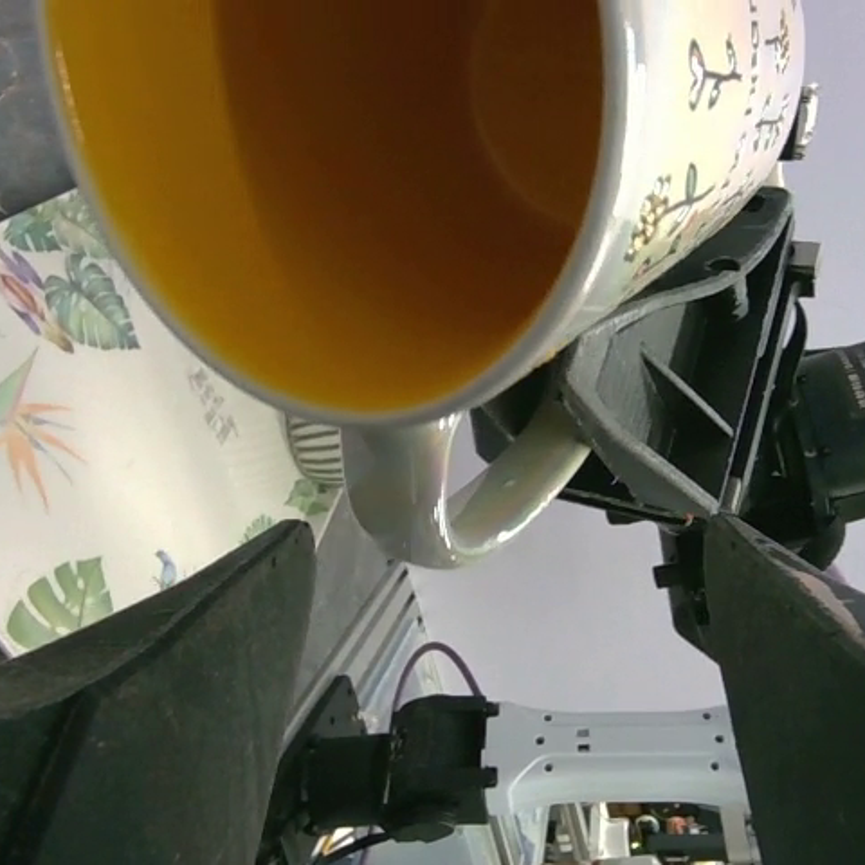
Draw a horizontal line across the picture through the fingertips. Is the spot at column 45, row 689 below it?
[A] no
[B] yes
[B] yes
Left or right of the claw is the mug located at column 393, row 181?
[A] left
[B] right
[A] left
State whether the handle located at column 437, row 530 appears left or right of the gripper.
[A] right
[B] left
[B] left
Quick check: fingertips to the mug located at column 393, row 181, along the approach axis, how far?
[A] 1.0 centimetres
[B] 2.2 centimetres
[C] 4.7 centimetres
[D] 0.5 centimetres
[C] 4.7 centimetres
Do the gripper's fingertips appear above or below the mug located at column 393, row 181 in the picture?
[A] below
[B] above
[A] below
